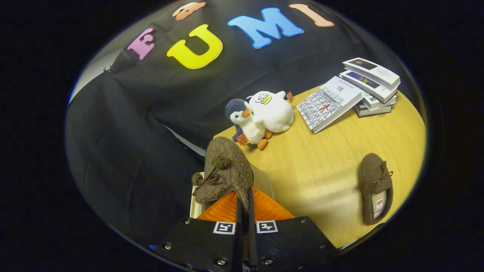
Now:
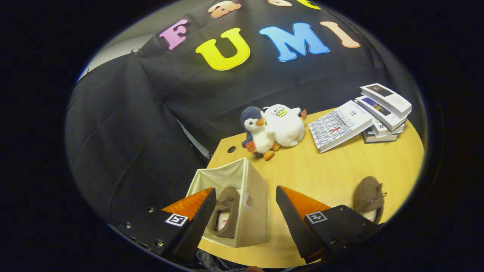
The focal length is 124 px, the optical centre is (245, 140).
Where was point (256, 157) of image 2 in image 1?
[251, 148]
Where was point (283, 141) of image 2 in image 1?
[274, 127]
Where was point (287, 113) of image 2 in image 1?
[271, 98]
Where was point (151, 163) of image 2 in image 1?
[152, 175]
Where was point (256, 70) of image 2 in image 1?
[231, 62]
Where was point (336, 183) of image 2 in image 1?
[337, 162]
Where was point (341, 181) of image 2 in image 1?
[342, 160]
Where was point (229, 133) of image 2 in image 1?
[220, 129]
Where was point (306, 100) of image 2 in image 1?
[290, 82]
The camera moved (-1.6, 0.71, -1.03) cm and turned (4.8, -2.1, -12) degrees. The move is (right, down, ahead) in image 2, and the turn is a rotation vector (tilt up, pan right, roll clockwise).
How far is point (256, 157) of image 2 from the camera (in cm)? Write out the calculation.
Match in image 1: (251, 148)
Lens distortion: small
Without the rotation = (251, 148) rotated by (-4.8, 2.1, 12) degrees = (253, 160)
Disparity in x = 253 − 256 = -3 px, too small to triangulate
Depth by eye ≈ 54.9 cm
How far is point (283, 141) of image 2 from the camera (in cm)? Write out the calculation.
Match in image 1: (274, 127)
Lens distortion: small
Without the rotation = (274, 127) rotated by (-4.8, 2.1, 12) degrees = (280, 144)
Disparity in x = 280 − 283 = -3 px, too small to triangulate
Depth by eye ≈ 46.6 cm
